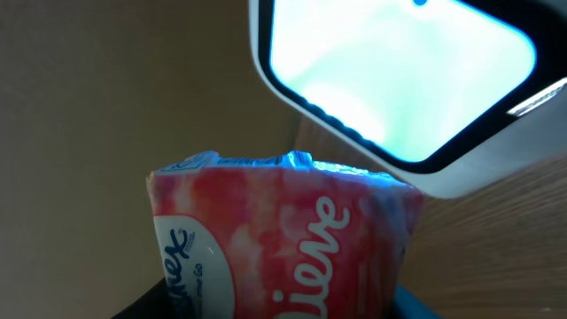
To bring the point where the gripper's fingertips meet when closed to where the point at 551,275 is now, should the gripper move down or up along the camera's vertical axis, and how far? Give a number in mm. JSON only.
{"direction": "down", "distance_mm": 30}

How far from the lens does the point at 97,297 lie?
36.8 centimetres

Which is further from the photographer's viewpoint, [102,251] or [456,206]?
[102,251]

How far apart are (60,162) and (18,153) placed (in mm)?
24

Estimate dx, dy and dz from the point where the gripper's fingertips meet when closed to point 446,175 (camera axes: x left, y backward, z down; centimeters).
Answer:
(-6.0, -0.8, -2.9)

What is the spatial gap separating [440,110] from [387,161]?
3.9cm

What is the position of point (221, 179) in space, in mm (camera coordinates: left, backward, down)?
(12, -61, 4)

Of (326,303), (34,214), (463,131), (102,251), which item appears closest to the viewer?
(326,303)

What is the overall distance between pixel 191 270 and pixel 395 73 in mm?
77

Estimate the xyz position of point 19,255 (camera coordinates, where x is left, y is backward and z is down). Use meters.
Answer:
(0.229, -0.249, 0.085)

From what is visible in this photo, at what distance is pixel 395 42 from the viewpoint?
0.08 metres

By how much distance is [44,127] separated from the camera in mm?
179

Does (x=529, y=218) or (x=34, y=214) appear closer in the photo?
(x=529, y=218)

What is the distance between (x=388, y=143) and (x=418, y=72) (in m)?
0.04

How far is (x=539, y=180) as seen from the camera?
13.9cm

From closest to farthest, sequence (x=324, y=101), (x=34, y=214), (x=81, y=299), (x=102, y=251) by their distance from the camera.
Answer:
(x=324, y=101)
(x=34, y=214)
(x=102, y=251)
(x=81, y=299)

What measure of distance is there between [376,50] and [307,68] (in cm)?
3.0

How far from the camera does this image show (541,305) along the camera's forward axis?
0.575ft

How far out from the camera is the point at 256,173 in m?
0.06

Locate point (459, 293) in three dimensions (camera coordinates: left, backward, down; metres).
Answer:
(-0.151, -0.240, 0.114)

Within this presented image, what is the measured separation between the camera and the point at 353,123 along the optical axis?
4.56 inches

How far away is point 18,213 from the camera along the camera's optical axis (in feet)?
0.70

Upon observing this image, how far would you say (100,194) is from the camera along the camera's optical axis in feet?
0.82

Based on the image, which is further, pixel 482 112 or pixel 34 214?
pixel 34 214

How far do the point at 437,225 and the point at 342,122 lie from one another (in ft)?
0.50

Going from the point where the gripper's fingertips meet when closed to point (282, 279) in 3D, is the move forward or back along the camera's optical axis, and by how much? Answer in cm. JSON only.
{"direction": "back", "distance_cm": 3.6}

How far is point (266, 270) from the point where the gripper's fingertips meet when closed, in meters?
0.04
